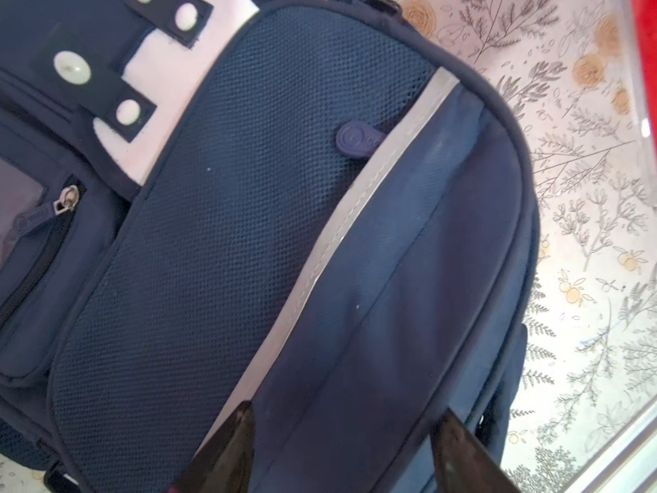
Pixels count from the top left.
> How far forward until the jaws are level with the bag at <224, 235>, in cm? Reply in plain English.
Depth-wise, along the approach, the bag at <224, 235> lies in front of the fingers by 6.5 cm.
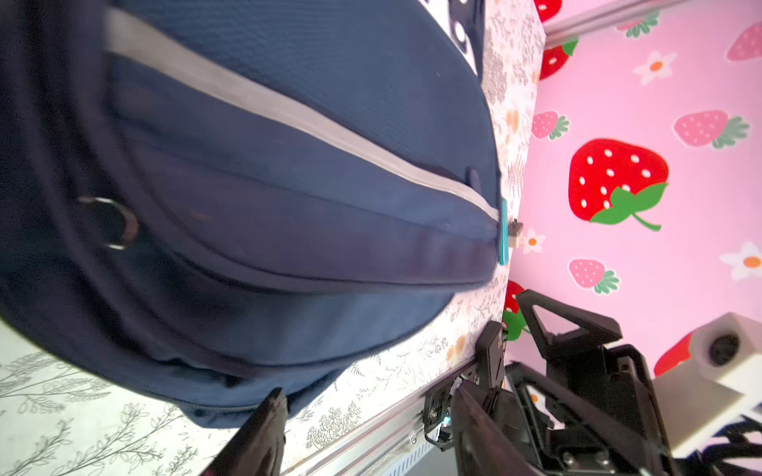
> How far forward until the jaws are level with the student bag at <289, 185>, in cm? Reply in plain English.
Depth-wise, along the approach, the student bag at <289, 185> lies in front of the fingers by 3.6 cm.
